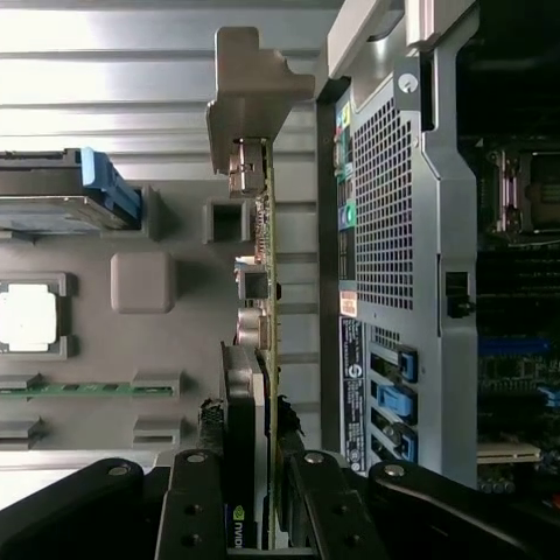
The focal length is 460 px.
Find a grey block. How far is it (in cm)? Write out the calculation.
Location: (141, 277)
Edge pixels: (111, 282), (175, 282)
Size in the image = 175 - 111 = 64 px
Real size: about 3.1 cm
Distance from the camera = focal length * real size / size in the image = 460 * 3.1 / 64 = 22.3 cm
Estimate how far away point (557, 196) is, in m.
0.347
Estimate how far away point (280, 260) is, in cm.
36.8
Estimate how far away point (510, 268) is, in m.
0.348
